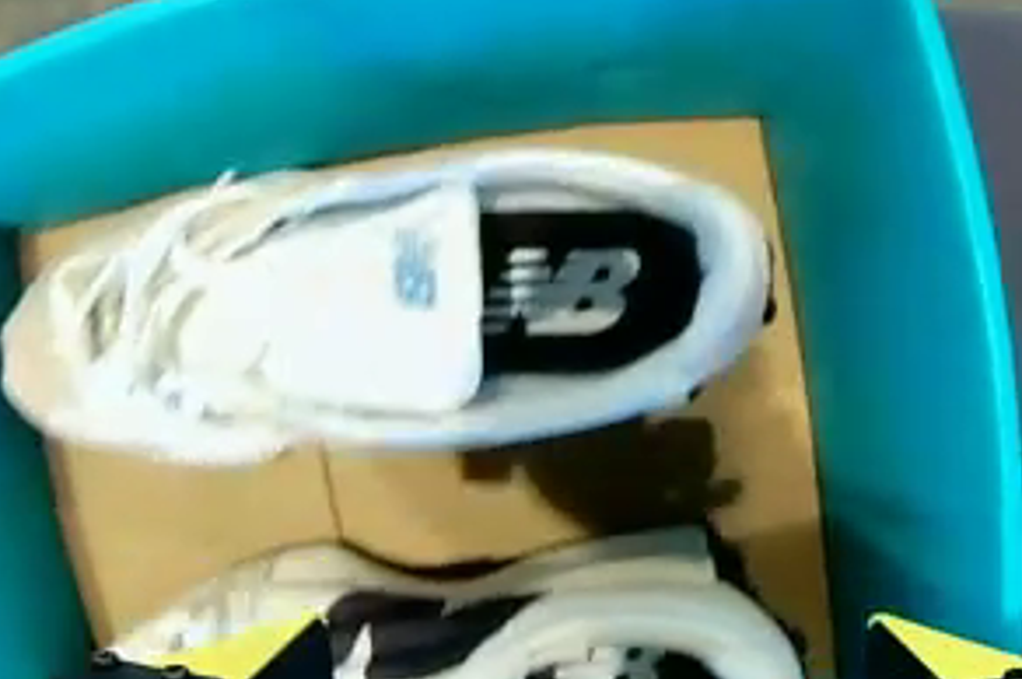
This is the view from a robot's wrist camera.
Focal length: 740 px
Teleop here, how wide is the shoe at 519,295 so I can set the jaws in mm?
73

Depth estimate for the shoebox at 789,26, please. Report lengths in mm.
227

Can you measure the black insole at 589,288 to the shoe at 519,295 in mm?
23

